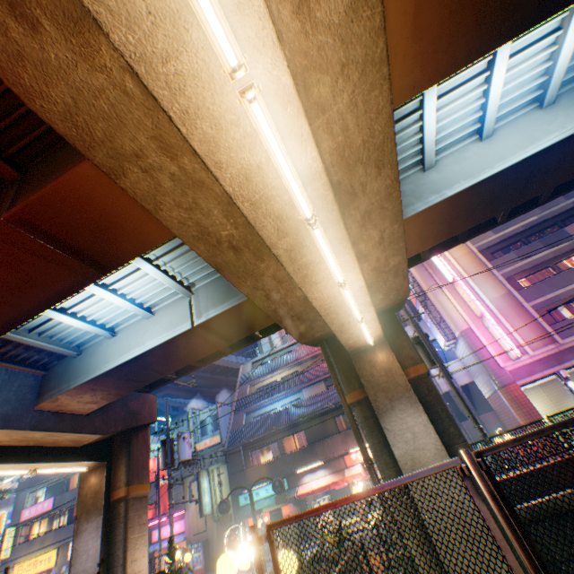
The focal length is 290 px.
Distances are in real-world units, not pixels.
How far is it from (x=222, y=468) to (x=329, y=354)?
70.6ft

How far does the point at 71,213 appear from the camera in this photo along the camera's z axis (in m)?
5.44

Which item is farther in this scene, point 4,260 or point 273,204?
point 4,260

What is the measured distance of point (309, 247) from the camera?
19.2 feet

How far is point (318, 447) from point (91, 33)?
24.3 metres

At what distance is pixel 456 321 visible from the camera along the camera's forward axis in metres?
23.0

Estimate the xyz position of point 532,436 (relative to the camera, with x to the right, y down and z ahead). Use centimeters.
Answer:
(248, 151, 290)

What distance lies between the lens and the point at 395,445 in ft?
31.2

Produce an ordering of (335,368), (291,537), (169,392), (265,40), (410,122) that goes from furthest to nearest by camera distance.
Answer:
(169,392)
(291,537)
(335,368)
(410,122)
(265,40)

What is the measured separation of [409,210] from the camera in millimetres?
8359

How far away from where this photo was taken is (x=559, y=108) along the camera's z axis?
800cm

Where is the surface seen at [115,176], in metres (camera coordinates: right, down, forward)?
(-2.59, -1.67, 4.33)

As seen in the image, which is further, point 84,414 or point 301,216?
point 84,414

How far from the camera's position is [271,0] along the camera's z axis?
10.9ft

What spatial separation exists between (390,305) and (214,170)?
8.90 m

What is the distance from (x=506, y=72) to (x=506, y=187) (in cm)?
294

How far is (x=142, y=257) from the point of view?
27.2 ft

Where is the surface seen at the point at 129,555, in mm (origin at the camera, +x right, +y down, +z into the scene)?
(-6504, 11100, 11859)

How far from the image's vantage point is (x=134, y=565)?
11.9 meters

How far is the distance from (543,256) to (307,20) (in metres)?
27.5

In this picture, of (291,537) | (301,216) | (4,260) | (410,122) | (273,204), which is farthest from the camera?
(291,537)

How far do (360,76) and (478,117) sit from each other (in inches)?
237

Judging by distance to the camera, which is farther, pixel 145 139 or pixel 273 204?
pixel 273 204
